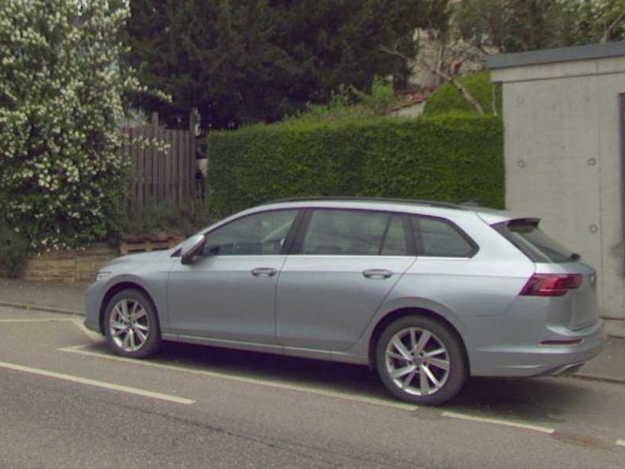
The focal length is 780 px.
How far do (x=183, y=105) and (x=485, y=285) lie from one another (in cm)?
1406

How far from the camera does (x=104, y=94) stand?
1297cm

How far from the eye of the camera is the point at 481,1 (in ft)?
71.4

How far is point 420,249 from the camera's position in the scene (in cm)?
612

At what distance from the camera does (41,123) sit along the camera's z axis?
39.7 ft

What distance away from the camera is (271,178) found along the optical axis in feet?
34.1

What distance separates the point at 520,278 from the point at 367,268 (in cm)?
106

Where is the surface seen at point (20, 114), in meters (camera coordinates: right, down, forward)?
(-4.56, -1.82, 11.56)

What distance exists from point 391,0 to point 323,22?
1311 mm

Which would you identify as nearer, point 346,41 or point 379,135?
point 379,135

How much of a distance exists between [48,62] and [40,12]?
2.75 feet

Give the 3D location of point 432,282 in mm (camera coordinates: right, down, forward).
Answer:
(817, 319, 5769)

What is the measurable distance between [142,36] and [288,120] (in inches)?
238

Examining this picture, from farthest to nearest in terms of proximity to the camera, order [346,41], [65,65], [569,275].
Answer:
[346,41], [65,65], [569,275]

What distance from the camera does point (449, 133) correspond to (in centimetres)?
938

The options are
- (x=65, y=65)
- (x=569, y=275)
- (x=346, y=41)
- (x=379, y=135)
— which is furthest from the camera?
(x=346, y=41)

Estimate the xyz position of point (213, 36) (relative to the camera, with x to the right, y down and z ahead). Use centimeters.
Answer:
(-189, -369, 1466)

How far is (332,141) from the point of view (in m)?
10.0

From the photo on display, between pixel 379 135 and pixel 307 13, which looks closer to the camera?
pixel 379 135

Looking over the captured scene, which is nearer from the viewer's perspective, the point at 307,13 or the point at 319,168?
the point at 319,168

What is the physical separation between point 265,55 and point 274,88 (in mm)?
1456

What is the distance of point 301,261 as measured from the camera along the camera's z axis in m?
6.28

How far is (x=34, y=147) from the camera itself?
12971 millimetres
